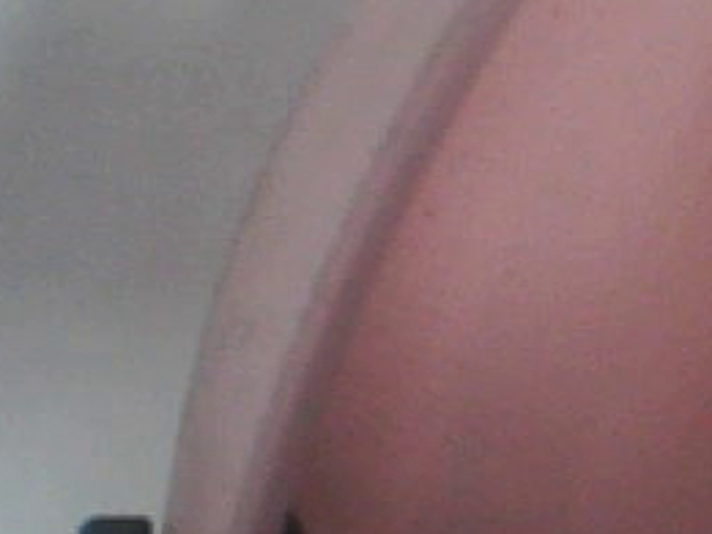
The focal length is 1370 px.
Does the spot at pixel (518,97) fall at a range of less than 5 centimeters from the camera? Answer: No
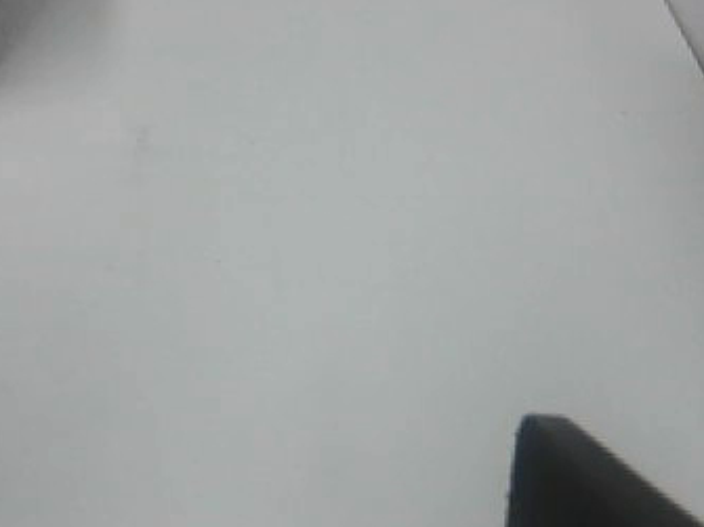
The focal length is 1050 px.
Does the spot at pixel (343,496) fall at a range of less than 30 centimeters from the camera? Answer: No
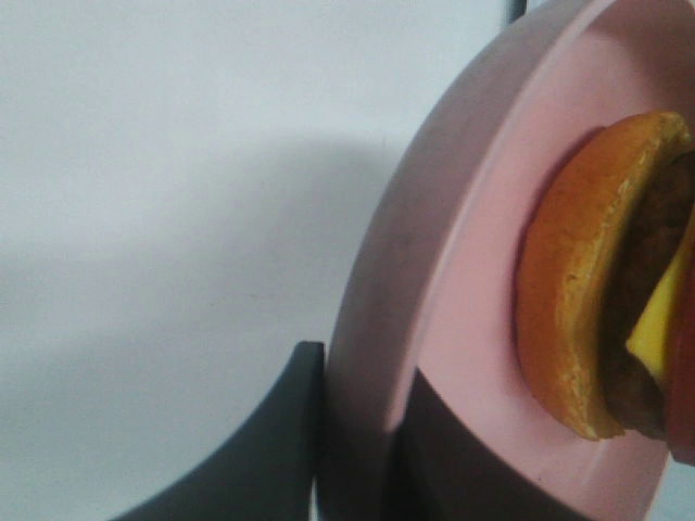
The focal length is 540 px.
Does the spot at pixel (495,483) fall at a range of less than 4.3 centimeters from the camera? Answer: No
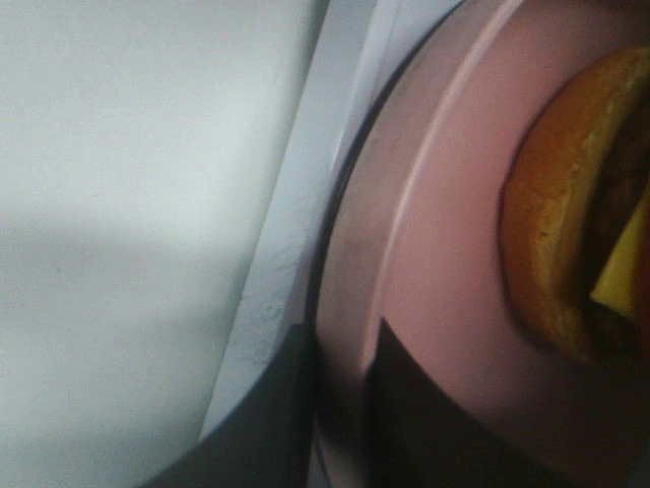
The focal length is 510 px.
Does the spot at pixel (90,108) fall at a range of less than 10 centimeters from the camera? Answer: No
